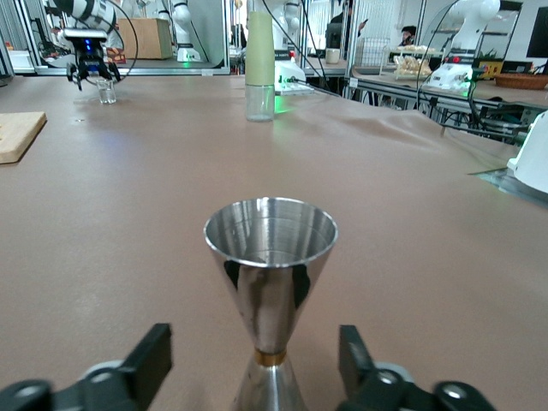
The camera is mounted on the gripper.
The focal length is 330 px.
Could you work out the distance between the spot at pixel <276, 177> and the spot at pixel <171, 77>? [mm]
approx. 1572 mm

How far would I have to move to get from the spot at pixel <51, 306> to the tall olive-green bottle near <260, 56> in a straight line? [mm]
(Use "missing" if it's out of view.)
approx. 694 mm

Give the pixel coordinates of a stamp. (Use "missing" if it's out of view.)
missing

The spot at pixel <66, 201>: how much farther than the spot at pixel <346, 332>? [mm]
approx. 246 mm

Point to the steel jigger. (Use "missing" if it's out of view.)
<271, 256>

